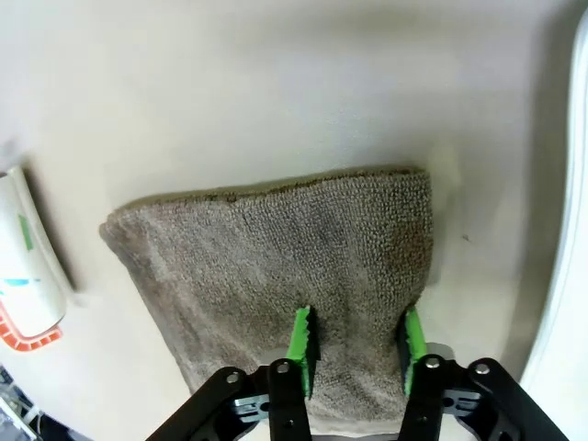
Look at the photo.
Query: Of point (x=277, y=388) and point (x=336, y=142), which is a longer way from the camera? Tell me briefly.
Result: It's point (x=336, y=142).
Query: Which has more distance from the camera: point (x=220, y=16) or point (x=233, y=402)? Tell me briefly.
Result: Point (x=220, y=16).
Query: Work out how far the cloth at (x=277, y=249) is from point (x=439, y=269). In cm, please. Tell me briefly.
Result: roughly 7.1 cm
Query: What's the range from the camera to the cloth at (x=277, y=249)? In cm, please. Tell me briefly.
Result: Roughly 14.0 cm.
Query: camera to point (x=416, y=94) distance pls
In cm, please. Tell me briefly.
Result: Point (x=416, y=94) sits about 10.8 cm away.
